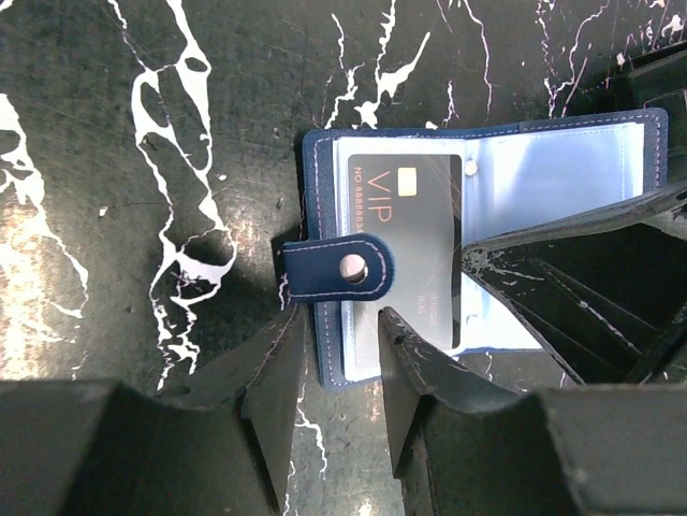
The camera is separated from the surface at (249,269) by 15.4 cm.
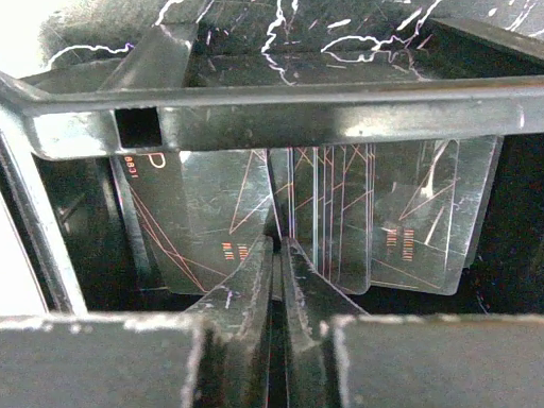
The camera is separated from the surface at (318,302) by 8.8 cm.
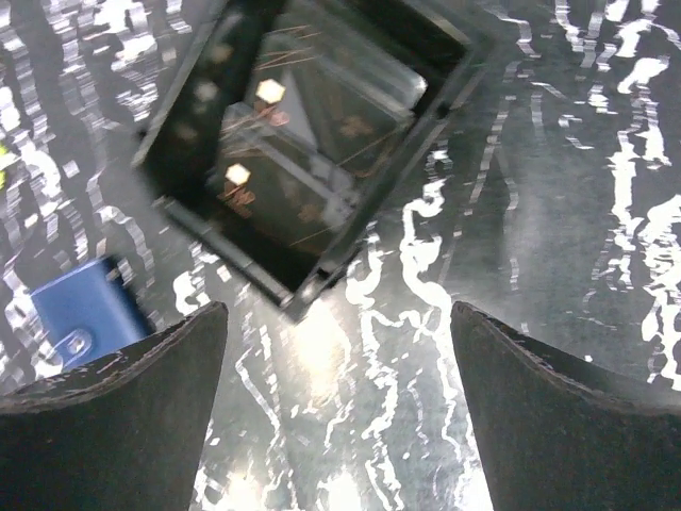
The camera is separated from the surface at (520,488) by 9.3 cm.
